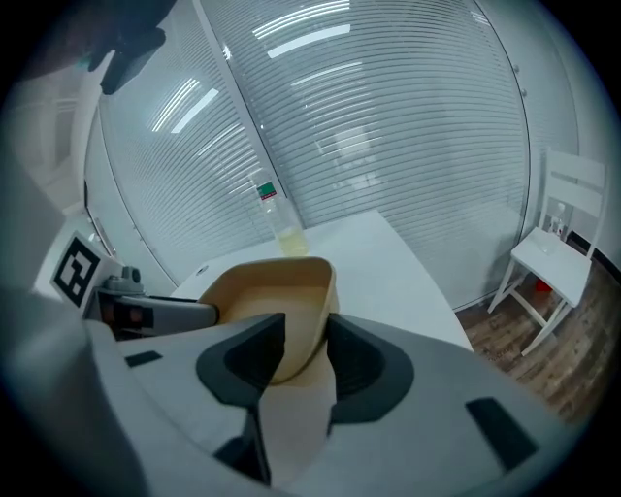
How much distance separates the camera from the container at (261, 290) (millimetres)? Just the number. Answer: 167
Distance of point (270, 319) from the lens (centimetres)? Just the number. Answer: 8.8
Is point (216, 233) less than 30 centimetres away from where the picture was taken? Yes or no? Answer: No.
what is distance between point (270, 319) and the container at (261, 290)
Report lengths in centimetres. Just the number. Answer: 8.7
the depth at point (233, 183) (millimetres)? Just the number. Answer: 468
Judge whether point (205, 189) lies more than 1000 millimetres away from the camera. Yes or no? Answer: No.
